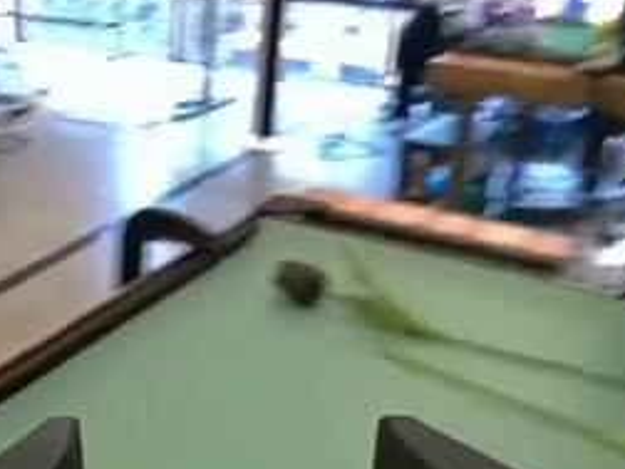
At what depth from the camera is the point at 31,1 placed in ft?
15.356

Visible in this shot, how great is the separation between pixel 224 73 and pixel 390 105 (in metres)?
0.996

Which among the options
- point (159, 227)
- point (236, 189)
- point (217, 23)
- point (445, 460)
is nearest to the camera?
point (445, 460)

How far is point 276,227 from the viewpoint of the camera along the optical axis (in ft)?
2.699

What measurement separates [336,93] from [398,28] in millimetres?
527

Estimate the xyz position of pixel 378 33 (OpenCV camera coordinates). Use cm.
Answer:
(28.8, -95.9, 413.0)

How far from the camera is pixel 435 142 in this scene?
2.674 metres

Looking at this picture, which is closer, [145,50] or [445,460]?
[445,460]

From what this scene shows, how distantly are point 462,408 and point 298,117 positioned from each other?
382.4 centimetres

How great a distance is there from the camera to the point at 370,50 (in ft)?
13.649

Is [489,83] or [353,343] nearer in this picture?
[353,343]

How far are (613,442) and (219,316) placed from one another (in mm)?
290

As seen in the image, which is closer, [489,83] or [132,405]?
[132,405]

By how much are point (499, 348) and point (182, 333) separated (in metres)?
0.243

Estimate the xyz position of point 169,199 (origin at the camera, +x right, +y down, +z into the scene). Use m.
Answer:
(-0.572, -0.138, 3.184)

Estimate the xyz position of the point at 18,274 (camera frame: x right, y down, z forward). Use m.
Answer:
(-0.916, 0.119, 2.401)

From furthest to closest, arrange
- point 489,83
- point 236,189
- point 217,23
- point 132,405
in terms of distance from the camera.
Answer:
1. point 217,23
2. point 236,189
3. point 489,83
4. point 132,405

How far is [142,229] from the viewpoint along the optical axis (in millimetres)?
735

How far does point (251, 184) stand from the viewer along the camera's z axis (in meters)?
3.453

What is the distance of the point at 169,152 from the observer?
149.16 inches

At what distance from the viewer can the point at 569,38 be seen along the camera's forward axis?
2162mm

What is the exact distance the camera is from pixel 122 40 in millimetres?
4680

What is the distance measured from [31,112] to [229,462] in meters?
4.030
